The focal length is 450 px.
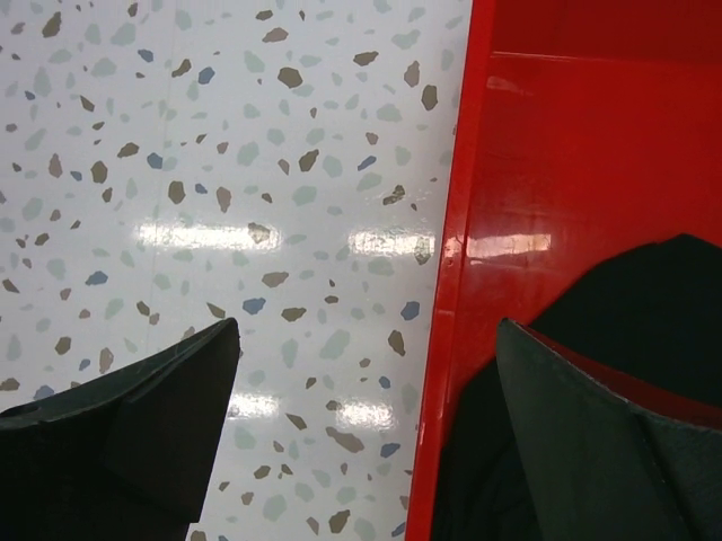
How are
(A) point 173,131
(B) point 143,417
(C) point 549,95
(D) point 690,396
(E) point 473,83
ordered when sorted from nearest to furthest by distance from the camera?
(B) point 143,417 < (E) point 473,83 < (D) point 690,396 < (C) point 549,95 < (A) point 173,131

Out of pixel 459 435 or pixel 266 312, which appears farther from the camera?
pixel 266 312

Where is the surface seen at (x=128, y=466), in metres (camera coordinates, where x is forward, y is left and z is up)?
(0.082, 0.045, -0.035)

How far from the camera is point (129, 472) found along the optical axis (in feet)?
0.269

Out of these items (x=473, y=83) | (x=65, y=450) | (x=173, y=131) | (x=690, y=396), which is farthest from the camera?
(x=173, y=131)

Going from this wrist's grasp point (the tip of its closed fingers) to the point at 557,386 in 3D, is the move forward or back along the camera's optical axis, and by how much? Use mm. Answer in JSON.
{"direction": "back", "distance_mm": 49}

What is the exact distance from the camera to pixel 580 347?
30.6 centimetres

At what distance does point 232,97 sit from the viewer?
0.357 meters

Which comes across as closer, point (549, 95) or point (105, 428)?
point (105, 428)

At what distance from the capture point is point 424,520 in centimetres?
24.9

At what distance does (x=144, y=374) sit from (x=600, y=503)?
0.095 metres

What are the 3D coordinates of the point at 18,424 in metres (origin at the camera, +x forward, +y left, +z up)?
(0.062, 0.050, -0.021)

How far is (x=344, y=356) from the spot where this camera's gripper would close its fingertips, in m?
0.191

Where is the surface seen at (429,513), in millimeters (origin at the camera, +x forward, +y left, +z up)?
(248, -33, -133)

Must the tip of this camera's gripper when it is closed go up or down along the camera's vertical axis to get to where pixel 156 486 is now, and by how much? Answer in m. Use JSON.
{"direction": "down", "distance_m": 0.026}

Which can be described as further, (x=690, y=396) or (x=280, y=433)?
(x=280, y=433)

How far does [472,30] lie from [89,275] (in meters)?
0.339

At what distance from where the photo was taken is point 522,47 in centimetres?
32.4

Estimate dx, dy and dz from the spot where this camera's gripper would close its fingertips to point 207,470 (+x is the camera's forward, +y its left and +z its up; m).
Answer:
(-0.028, 0.043, -0.035)

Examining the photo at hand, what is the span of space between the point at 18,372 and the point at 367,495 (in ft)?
0.987

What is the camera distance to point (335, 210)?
343mm

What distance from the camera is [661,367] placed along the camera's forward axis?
29.1 centimetres

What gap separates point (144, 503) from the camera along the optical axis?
0.288 feet

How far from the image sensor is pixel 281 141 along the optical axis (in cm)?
35.0

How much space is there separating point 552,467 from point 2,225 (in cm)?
45.1

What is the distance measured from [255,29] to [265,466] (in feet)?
1.137

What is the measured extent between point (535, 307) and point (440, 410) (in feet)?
0.384
